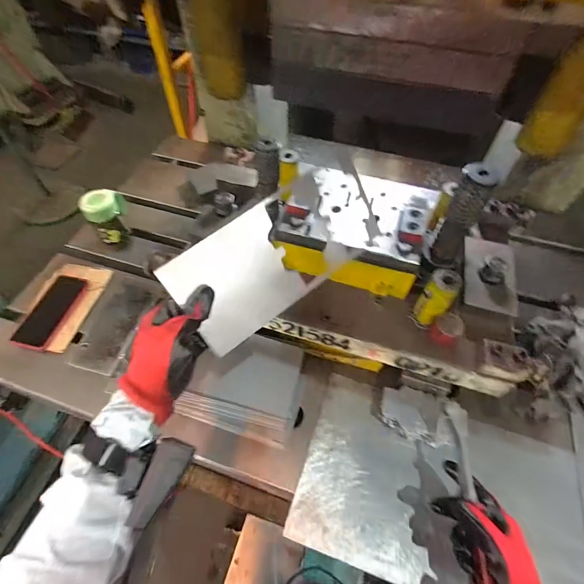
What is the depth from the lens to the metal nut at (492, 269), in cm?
55.5
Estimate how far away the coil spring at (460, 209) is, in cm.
50.1
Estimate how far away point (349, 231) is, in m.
0.543
